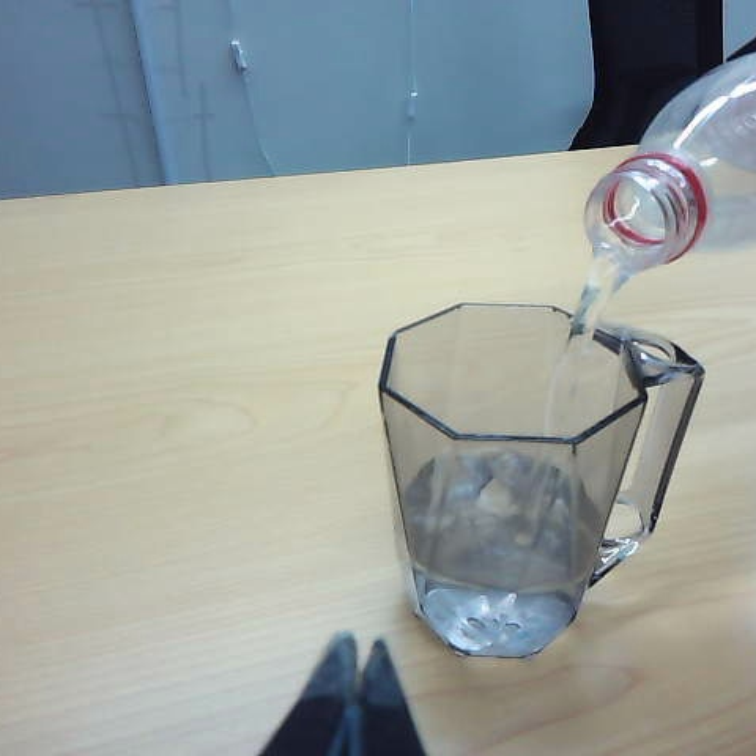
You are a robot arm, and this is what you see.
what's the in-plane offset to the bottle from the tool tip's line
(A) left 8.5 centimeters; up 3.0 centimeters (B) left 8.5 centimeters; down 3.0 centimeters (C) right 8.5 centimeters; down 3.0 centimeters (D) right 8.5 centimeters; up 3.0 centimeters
(D)
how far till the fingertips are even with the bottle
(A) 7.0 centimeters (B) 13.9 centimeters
(B)
